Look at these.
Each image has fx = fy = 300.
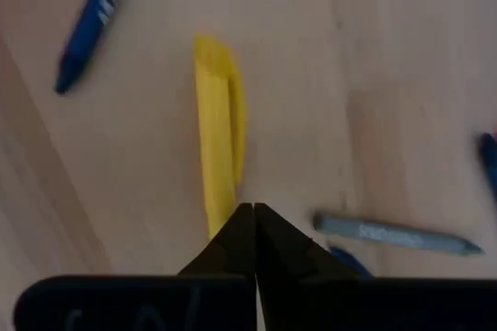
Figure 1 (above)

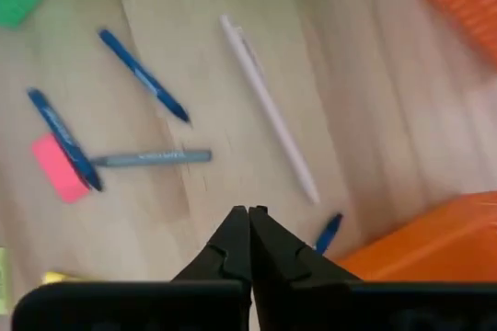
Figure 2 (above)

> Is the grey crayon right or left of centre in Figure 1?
right
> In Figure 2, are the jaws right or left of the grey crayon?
right
